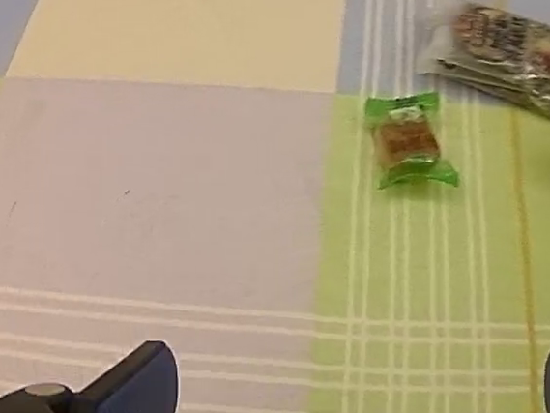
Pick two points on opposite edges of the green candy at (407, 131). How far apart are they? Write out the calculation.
Actual size ~ 3.6 cm
Edge pixels: (401, 97), (418, 183)
Size in pixels = sqrt((418 - 401)**2 + (183 - 97)**2) = 88 px
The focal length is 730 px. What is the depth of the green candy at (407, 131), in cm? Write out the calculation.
Distance from the camera = focal length * actual size / size in pixels = 730 * 3.6 / 88 = 29.9 cm
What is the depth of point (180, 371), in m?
0.23
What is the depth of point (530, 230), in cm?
27.5
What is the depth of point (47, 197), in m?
0.26
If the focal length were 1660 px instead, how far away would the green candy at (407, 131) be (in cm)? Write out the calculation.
Distance from the camera = focal length * actual size / size in pixels = 1660 * 3.6 / 88 = 67.9 cm
